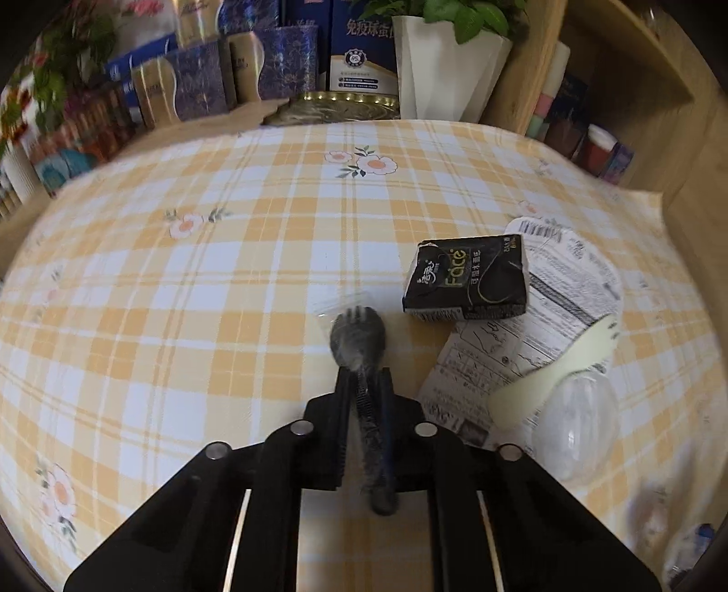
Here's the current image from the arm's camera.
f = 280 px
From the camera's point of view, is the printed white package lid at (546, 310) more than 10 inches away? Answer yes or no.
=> No
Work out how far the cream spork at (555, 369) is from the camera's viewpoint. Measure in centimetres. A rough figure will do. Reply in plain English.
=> The cream spork at (555, 369) lies at roughly 12 centimetres from the camera.
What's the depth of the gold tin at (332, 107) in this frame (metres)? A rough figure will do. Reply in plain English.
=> The camera is separated from the gold tin at (332, 107) by 0.40 metres.
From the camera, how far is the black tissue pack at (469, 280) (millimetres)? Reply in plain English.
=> Along the camera's viewing axis, the black tissue pack at (469, 280) is 132 millimetres out.
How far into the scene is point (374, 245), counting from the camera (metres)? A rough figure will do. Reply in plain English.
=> Point (374, 245) has a depth from the camera of 0.18 metres.
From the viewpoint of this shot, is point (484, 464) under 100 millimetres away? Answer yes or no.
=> Yes
